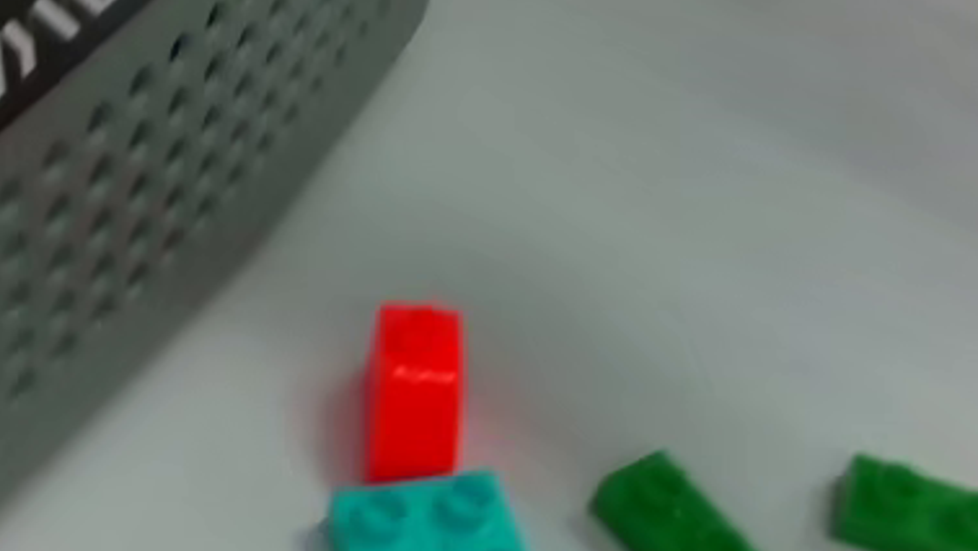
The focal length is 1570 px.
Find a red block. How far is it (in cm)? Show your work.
Pixel: (415, 376)
Edge pixels: (368, 394), (461, 394)
Span in pixels = 461 - 368 = 93 px
True span ~ 1.7 cm
Depth = focal length * true span / span in pixels = 1570 * 1.7 / 93 = 28.7 cm
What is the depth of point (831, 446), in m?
0.309
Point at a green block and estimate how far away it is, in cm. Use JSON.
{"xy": [686, 544], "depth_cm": 27.9}
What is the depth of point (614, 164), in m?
0.350
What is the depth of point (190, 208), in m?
0.267
